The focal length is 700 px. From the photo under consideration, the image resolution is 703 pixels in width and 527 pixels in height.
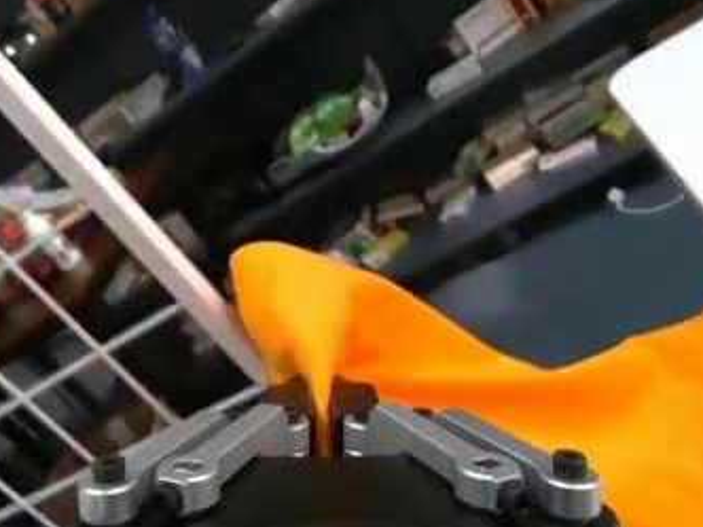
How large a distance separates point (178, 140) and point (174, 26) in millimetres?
404

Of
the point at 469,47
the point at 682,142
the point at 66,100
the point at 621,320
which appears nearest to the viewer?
the point at 682,142

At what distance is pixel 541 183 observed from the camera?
71.38 inches

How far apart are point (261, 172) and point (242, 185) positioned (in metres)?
0.065

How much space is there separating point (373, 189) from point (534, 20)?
0.629m

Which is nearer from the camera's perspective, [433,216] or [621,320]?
[621,320]

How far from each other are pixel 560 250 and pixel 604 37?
525 millimetres

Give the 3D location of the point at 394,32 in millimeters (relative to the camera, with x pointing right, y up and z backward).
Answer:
(109, 595, -1799)

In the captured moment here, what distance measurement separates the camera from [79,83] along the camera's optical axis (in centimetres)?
189.2

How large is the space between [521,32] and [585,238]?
515 millimetres

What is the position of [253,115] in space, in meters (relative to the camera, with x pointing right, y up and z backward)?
(-0.279, 0.415, -1.927)

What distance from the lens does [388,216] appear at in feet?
6.673

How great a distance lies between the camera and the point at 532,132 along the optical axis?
1.836 meters

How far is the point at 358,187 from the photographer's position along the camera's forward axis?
80.04 inches

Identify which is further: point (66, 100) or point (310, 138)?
point (66, 100)

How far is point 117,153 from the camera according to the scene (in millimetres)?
1744

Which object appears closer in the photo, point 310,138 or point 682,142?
point 682,142

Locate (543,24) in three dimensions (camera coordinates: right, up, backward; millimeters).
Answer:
(440, 556, -1648)

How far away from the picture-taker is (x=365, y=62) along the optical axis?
1.840m

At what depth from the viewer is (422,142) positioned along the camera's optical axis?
76.97 inches

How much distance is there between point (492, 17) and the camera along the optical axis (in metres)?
1.680

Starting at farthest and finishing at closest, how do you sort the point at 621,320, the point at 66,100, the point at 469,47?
the point at 66,100
the point at 469,47
the point at 621,320

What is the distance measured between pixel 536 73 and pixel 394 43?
0.364 metres
